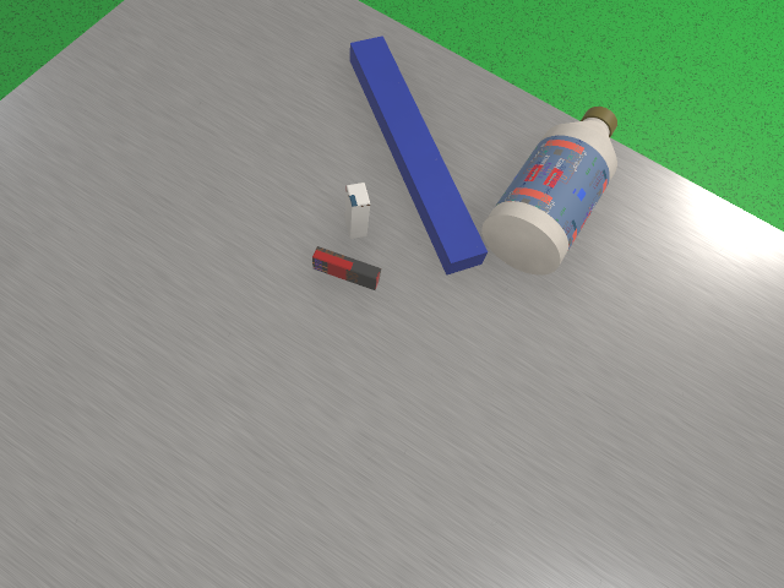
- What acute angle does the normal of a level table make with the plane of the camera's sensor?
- Approximately 66 degrees
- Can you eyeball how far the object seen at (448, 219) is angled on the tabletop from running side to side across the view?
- Approximately 69 degrees
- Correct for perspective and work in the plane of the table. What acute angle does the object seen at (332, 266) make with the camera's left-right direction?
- Approximately 19 degrees
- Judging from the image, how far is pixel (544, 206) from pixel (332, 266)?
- Approximately 17.0 centimeters
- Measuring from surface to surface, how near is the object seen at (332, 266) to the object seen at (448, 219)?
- Approximately 5.4 centimeters
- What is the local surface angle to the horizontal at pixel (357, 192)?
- Approximately 1 degree
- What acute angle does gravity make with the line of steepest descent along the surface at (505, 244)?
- Approximately 0 degrees
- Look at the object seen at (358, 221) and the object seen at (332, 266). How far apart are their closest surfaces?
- Approximately 2.6 centimeters
